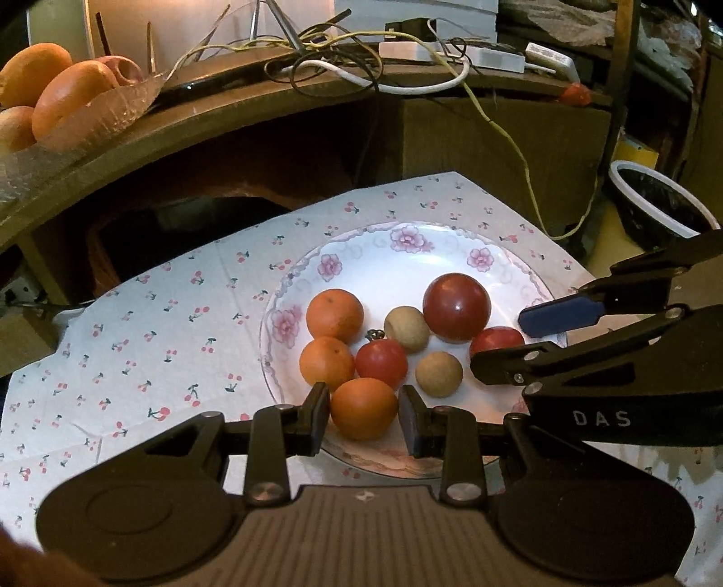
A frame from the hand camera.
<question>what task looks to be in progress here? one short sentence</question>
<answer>Grippers appear to be picking up or sorting small fruits on a plate.</answer>
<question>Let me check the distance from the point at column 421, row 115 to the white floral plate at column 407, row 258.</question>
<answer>approx. 0.180 m</answer>
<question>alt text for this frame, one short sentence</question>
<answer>Black grippers over a floral plate of small round fruits on a patterned tablecloth.</answer>
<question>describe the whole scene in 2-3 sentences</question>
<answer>A plate with a pink floral rim holds orange, red and tan round fruits on a white cloth with a small red print. Black gripper jaws reach in from the bottom and the right. Behind it are a curved wooden shelf with tangled cables, a clear bowl of fruit on the left and a black bin on the right.</answer>
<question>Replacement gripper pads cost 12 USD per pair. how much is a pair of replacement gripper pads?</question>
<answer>12 USD</answer>
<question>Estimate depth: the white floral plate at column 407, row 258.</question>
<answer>approx. 0.248 m</answer>
